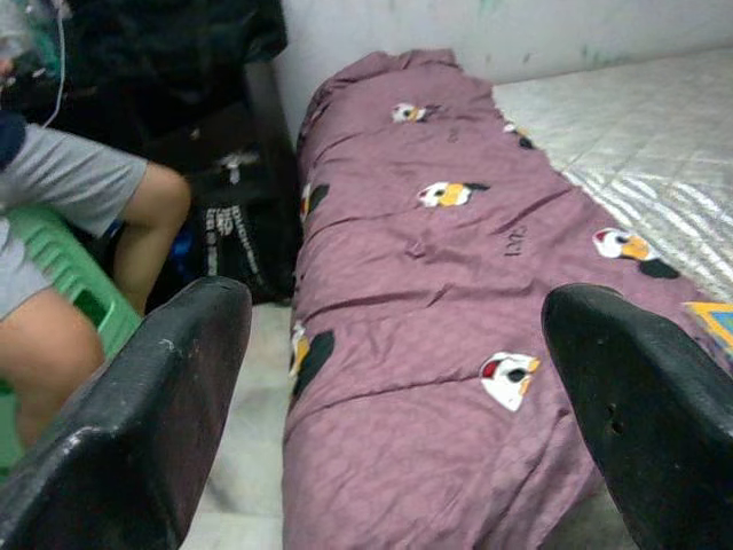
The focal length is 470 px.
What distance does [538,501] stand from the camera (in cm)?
35.9

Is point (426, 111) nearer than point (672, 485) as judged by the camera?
No

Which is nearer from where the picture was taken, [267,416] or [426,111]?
[267,416]

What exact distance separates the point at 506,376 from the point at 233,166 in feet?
2.911

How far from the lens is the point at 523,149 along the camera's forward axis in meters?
0.925

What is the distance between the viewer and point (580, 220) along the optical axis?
0.697 meters

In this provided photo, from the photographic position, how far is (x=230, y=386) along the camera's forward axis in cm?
9.1

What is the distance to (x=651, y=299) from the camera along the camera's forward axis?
53.2 cm

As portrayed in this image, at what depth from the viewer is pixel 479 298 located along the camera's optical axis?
583 mm

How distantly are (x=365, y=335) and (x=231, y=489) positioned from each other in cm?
48.6

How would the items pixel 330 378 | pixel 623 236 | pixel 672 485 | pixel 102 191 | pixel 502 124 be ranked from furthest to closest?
pixel 502 124
pixel 102 191
pixel 623 236
pixel 330 378
pixel 672 485

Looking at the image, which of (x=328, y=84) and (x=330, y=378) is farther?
(x=328, y=84)

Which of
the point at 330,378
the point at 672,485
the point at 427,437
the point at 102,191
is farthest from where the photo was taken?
the point at 102,191

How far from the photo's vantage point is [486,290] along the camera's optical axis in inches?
23.24

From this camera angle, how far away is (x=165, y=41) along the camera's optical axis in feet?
3.070

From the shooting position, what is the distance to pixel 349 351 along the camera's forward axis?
0.546m

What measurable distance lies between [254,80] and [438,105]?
44.9 centimetres

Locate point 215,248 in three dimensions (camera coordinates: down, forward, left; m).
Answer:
(-0.068, 1.143, 0.379)

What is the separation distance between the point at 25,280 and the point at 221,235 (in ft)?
1.710

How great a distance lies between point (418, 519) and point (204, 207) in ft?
3.074

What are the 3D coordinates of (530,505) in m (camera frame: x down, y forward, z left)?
(0.178, 0.357, -0.124)

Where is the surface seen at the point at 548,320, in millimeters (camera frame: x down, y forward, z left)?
(10, 100, -38)

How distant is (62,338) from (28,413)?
0.132 metres
